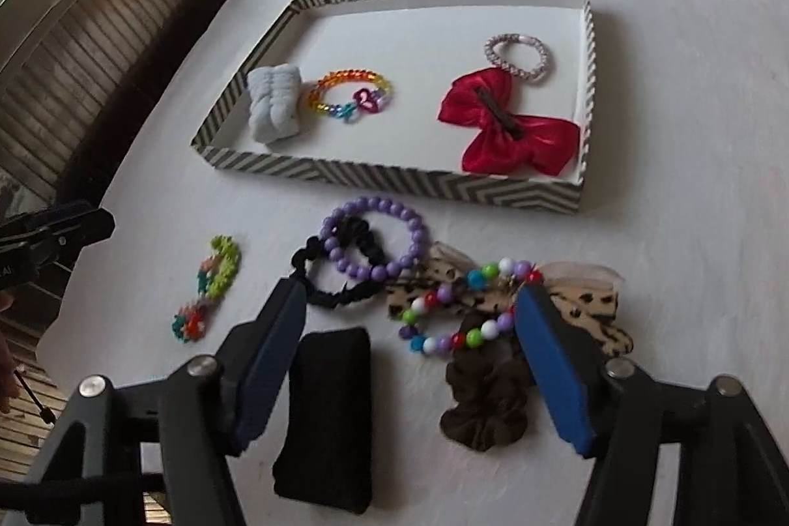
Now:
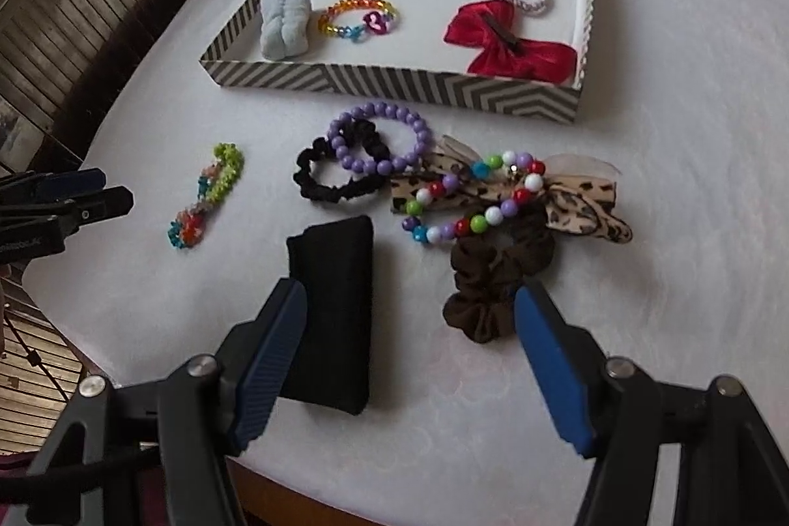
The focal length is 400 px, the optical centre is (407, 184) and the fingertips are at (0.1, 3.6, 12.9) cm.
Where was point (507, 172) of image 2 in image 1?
[504, 281]
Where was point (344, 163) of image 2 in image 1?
[339, 267]
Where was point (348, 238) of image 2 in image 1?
[346, 348]
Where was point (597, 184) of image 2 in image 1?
[597, 295]
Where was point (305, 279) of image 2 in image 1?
[305, 385]
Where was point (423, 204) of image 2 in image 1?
[419, 314]
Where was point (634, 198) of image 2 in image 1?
[639, 292]
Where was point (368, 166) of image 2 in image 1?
[362, 272]
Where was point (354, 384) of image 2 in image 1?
[356, 491]
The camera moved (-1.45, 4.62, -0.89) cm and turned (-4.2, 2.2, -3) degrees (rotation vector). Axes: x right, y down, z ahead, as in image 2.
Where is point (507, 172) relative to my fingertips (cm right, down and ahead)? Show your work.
In image 1: (504, 281)
Lens distortion: small
Without the rotation = (504, 281) rotated by (4.2, -2.2, 3) degrees = (482, 254)
Disparity in y = 254 - 172 = 82 px
Pixels from centre = 254 - 184 = 70 px
Depth = (focal length * move down - pixels from centre * move ahead) / disparity = (400 * 4.62 - 70 * (-0.89)) / 82 = (1848 - (-62.3)) / 82 = 1910.3 / 82 = 23.3 cm
Right of the camera ≈ 6.0 cm
Down from the camera ≈ -0.7 cm
From the fingertips = (right, down, depth) - fingertips = (6.0, -0.7, 23.3) - (0.1, 3.6, 12.9) = (5.9, -4.3, 10.4) cm
If I closed now, would that point be between the fingertips? no
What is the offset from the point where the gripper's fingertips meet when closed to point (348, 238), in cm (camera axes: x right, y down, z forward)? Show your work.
In image 1: (346, 348)
Lens distortion: too large to triangulate
Estimated depth ≈ 21.8 cm
Right of the camera = (x - centre x) * depth / focal length = (348 - 407) * 21.8 / 400 = -3.2 cm
Down from the camera = (y - centre y) * depth / focal length = (238 - 184) * 21.8 / 400 = 2.9 cm
From the fingertips = (right, down, depth) - fingertips = (-3.2, 2.9, 21.8) - (0.1, 3.6, 12.9) = (-3.3, -0.7, 8.9) cm
If I closed now, would that point be between the fingertips? no
